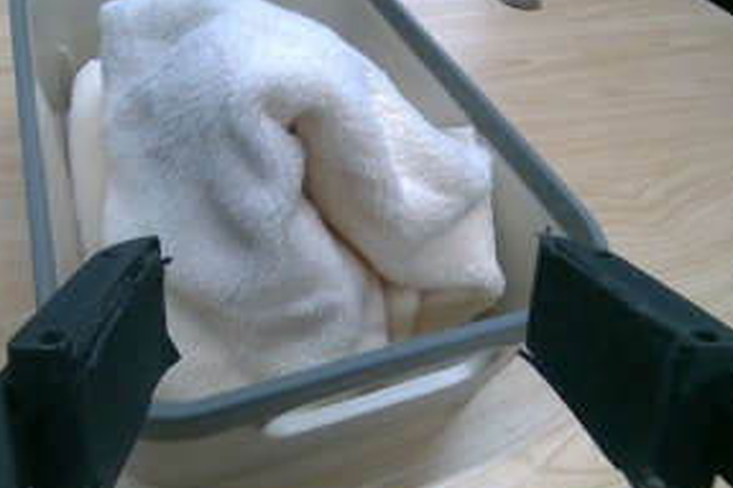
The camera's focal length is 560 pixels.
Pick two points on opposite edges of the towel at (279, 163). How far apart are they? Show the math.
Real span ≈ 12.3 cm
Edges: (106, 214), (427, 120)
Apparent span = √((427 − 106)² + (214 − 120)²) = 334 px
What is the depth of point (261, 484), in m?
0.217
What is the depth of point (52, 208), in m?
0.191
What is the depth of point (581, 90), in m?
0.444
